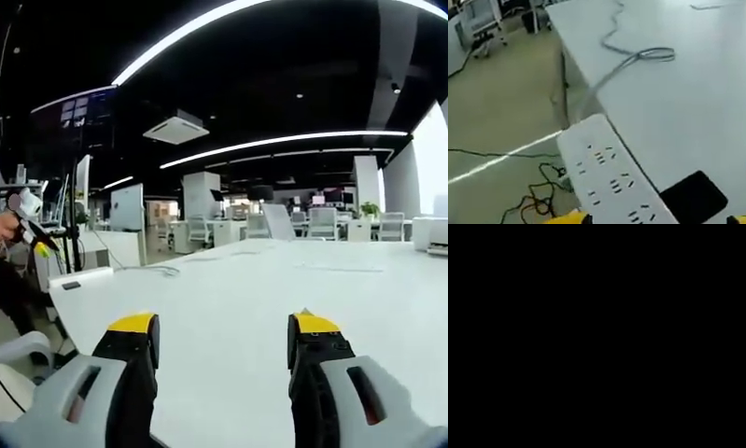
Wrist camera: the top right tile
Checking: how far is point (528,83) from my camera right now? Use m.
around 2.070 m
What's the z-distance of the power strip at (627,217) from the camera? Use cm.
around 18.7 cm
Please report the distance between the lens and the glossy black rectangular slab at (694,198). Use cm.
around 19.2 cm
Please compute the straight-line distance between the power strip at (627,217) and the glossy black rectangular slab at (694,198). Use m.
around 0.069 m
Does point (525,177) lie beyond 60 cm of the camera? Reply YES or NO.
YES
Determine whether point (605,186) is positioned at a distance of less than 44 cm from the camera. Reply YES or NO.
YES
